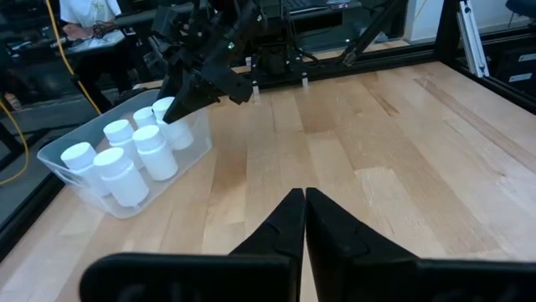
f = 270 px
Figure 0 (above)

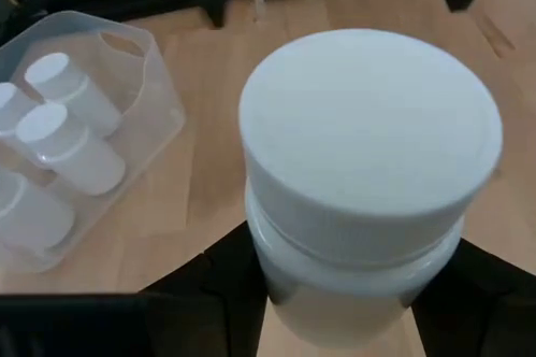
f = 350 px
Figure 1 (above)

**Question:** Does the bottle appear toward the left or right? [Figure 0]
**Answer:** left

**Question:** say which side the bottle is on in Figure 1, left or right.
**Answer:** left

